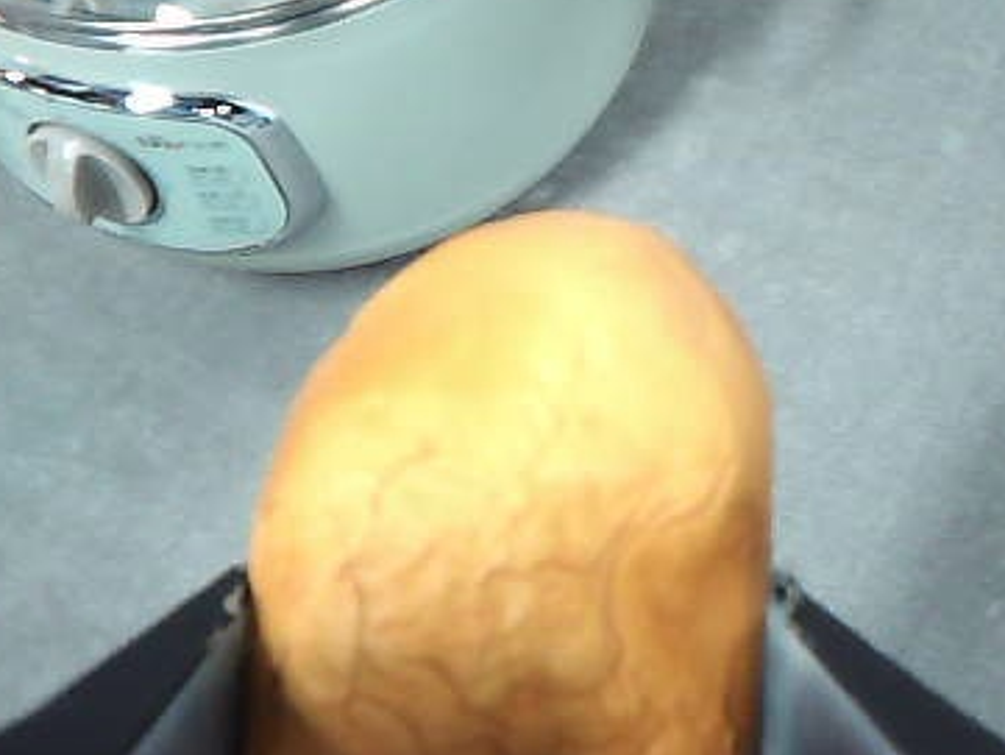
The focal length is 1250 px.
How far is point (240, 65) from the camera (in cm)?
32.8
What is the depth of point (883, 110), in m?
0.446
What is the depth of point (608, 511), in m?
0.105
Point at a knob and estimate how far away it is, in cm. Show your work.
Location: (90, 176)
Endpoints: (28, 149), (152, 212)
Size in the image = sqrt((152 - 28)^2 + (212 - 149)^2) = 139 px
True size: about 4.0 cm
Depth = focal length * true size / size in the image = 1250 * 4.0 / 139 = 36.0 cm
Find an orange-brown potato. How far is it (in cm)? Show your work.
Location: (510, 553)
Endpoints: (257, 602), (759, 651)
Size in the image = sqrt((759 - 257)^2 + (651 - 602)^2) = 504 px
True size: about 4.5 cm
Depth = focal length * true size / size in the image = 1250 * 4.5 / 504 = 11.2 cm
